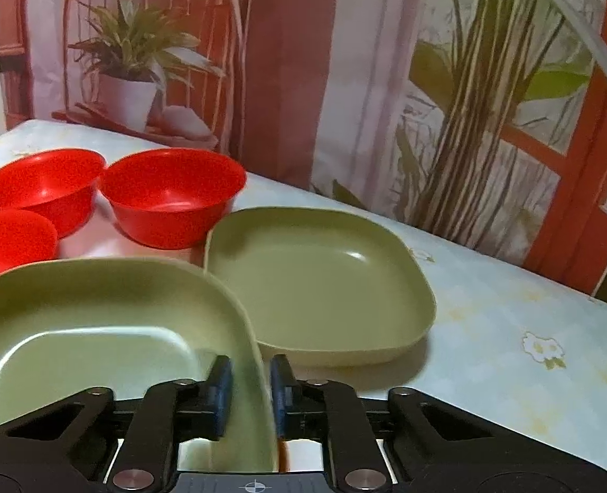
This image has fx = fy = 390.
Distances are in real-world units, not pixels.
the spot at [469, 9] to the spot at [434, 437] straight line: 41 centimeters
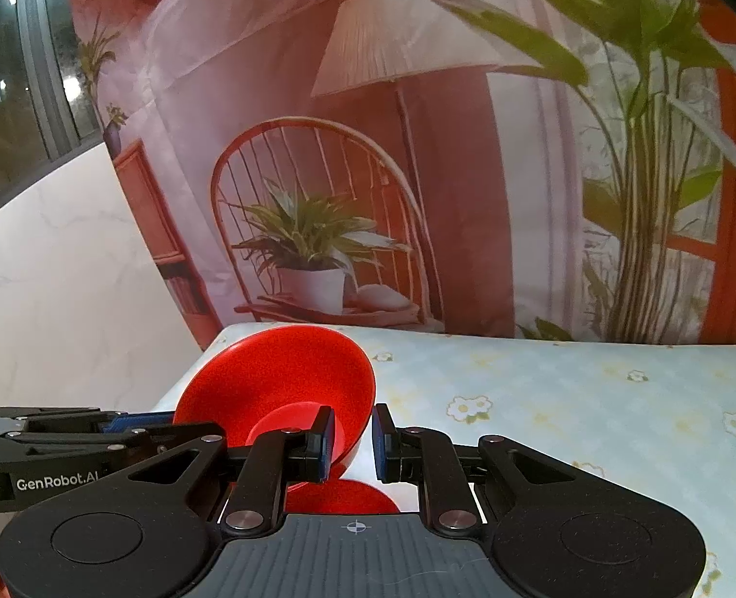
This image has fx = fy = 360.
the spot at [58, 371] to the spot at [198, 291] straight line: 57 centimeters
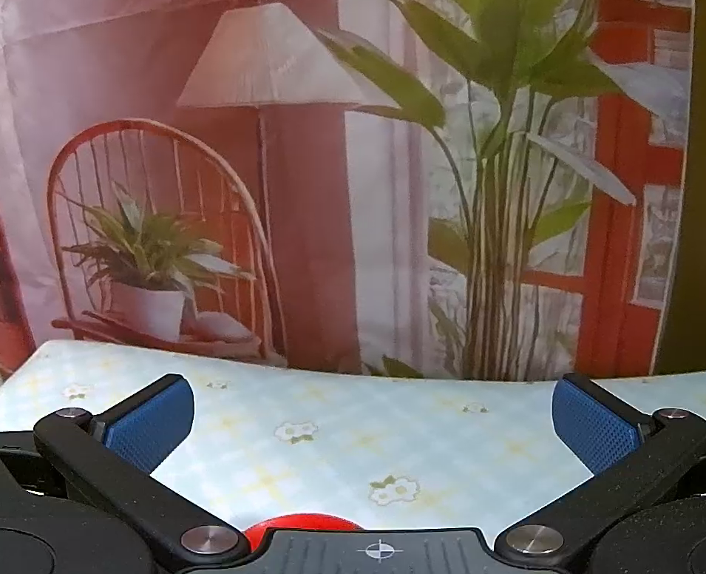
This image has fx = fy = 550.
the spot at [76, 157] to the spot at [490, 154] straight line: 60 centimeters
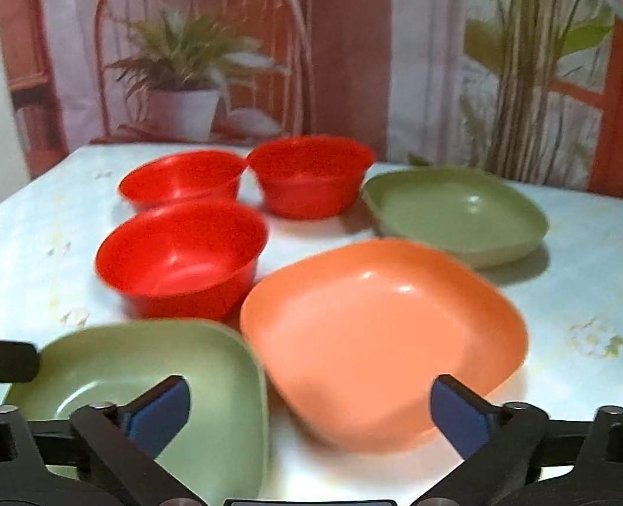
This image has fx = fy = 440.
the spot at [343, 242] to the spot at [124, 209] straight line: 24 centimeters
